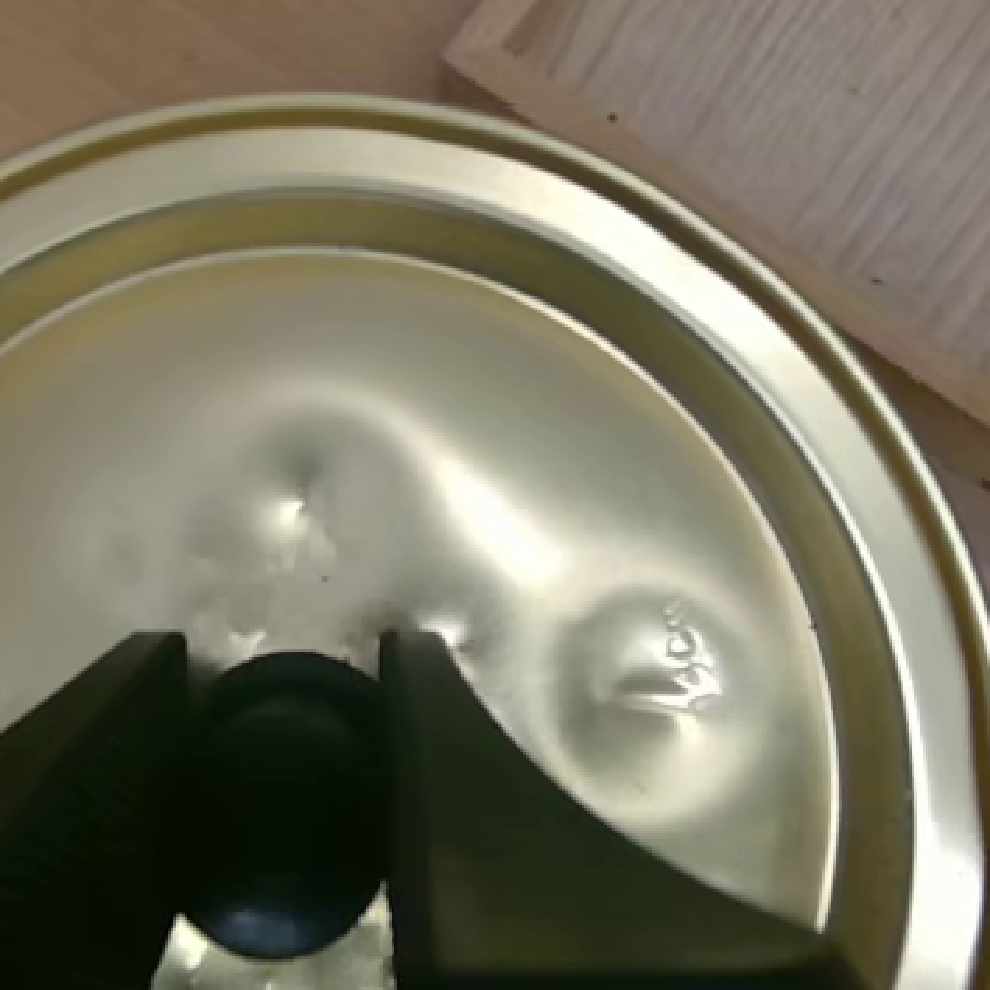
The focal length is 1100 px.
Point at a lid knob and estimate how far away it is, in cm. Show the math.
Position in the image: (286, 837)
Endpoints: (283, 653), (283, 960)
Apparent size = 960 - 653 = 307 px
Physical size ≈ 3.2 cm
Distance = focal length · physical size / apparent size = 1100 · 3.2 / 307 = 11.5 cm
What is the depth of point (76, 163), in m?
0.138
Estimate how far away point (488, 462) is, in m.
0.142
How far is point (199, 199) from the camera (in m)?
0.138
